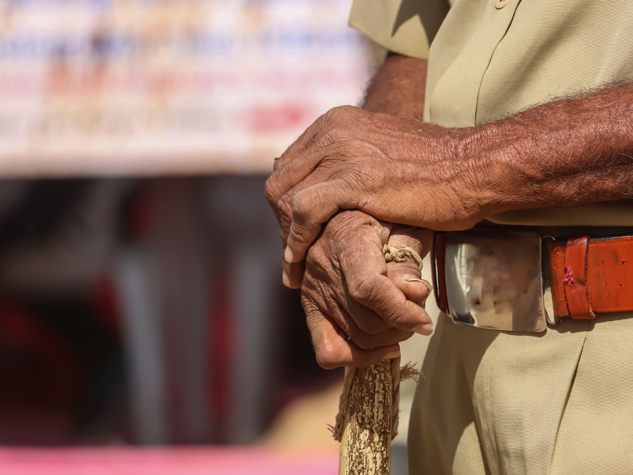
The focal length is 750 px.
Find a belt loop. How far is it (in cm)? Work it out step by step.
Pixel: (577, 277)
Opposite edges: (575, 235), (579, 318)
Apparent size = √((579 − 575)² + (318 − 235)²) = 83 px
Actual size ≈ 4.3 cm
Depth = focal length × actual size / apparent size = 750 × 4.3 / 83 = 38.9 cm
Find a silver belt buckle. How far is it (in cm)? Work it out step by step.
Pixel: (494, 279)
Opposite edges: (452, 231), (539, 332)
Apparent size = √((539 − 452)² + (332 − 231)²) = 133 px
Actual size ≈ 7.3 cm
Depth = focal length × actual size / apparent size = 750 × 7.3 / 133 = 41.2 cm
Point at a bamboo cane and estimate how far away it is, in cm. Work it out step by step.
Pixel: (369, 421)
Opposite edges: (360, 474), (378, 363)
Apparent size = √((378 − 360)² + (474 − 363)²) = 112 px
Actual size ≈ 6.0 cm
Depth = focal length × actual size / apparent size = 750 × 6.0 / 112 = 40.2 cm
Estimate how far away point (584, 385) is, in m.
0.40
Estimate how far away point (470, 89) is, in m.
0.42
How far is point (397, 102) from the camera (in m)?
0.51
